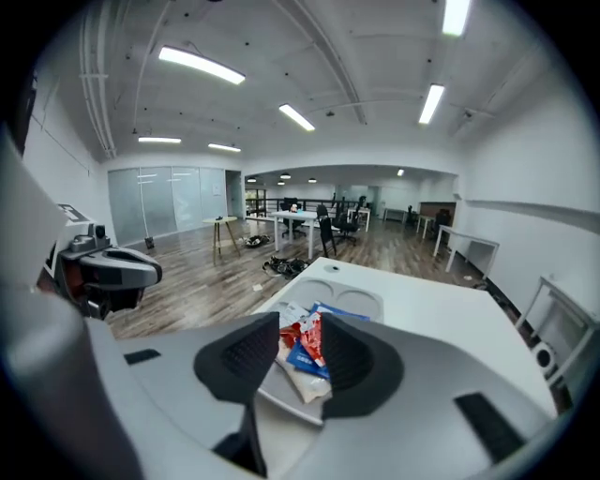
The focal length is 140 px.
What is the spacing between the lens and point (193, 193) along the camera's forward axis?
4196 mm

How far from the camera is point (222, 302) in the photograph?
1.361 metres

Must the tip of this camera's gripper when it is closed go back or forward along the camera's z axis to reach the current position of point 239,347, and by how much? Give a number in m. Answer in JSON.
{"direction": "back", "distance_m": 0.045}

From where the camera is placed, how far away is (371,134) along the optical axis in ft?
10.375

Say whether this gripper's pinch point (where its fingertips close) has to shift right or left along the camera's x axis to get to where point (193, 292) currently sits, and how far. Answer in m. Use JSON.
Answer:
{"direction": "left", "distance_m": 1.317}

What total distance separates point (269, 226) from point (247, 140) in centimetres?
374.2

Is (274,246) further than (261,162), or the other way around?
(261,162)

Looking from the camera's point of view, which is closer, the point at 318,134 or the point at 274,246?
the point at 274,246

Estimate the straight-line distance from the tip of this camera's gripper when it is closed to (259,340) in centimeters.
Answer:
3.6

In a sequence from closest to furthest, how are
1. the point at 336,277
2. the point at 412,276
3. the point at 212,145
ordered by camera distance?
the point at 336,277
the point at 412,276
the point at 212,145

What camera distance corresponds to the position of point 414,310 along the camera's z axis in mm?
317

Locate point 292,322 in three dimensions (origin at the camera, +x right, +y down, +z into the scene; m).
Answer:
(-0.013, 0.127, 0.208)

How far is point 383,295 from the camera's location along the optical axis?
39.7cm

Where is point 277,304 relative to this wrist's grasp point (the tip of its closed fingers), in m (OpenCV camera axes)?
(-0.037, 0.064, 0.146)

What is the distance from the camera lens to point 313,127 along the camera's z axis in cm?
275.3

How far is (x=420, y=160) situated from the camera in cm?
273.5

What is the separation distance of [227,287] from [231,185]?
545.4 centimetres

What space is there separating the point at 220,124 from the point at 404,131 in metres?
5.447

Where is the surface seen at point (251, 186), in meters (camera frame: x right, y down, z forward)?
(-2.172, -2.468, 5.770)

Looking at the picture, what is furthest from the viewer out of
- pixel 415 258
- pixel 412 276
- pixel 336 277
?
pixel 415 258

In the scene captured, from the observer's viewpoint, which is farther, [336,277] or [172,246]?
[172,246]

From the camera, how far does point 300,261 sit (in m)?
1.989

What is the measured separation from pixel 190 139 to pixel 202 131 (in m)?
0.550

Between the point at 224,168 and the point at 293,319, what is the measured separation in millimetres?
6432

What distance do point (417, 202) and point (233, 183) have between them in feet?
25.400

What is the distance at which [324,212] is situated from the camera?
2304 millimetres

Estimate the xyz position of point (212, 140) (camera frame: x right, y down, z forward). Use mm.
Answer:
(-3333, -3837, 4104)
